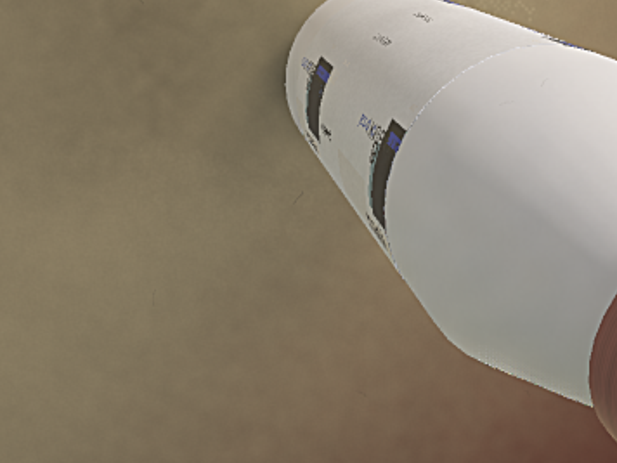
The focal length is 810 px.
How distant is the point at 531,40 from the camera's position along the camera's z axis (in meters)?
0.120

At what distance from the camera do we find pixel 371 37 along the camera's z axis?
0.153m

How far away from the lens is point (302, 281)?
0.222 m

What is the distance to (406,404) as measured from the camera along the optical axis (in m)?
0.246

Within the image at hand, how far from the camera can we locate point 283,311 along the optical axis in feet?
0.737

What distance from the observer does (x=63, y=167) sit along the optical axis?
19.7 cm

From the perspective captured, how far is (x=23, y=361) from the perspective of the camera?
0.704 feet

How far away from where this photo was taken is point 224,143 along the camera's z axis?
203 millimetres
